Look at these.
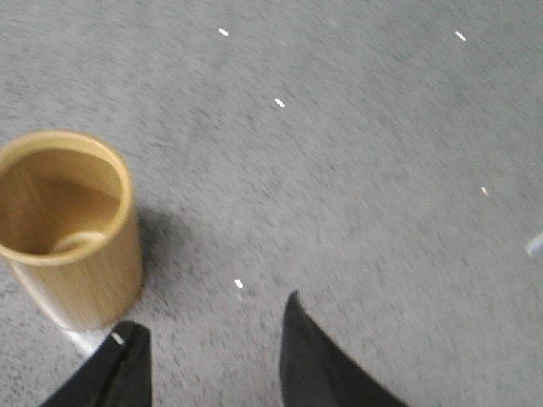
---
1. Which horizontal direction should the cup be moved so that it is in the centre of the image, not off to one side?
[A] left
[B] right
B
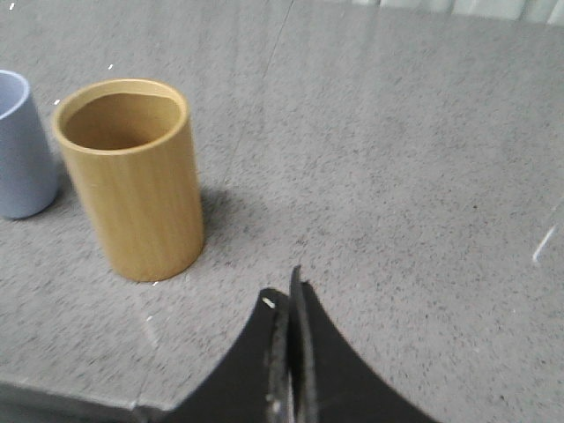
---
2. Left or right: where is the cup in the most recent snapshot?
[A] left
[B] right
A
